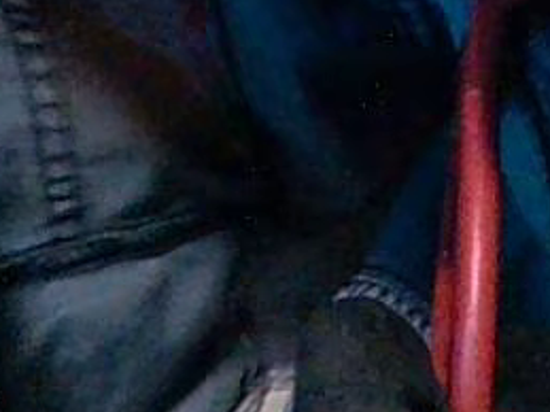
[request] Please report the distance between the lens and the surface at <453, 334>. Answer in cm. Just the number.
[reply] 7.2
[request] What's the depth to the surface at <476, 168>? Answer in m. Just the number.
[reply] 0.076
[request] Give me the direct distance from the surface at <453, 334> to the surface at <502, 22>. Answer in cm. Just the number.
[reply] 2.7
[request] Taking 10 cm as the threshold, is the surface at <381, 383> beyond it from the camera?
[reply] no
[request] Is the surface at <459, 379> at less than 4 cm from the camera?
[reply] no
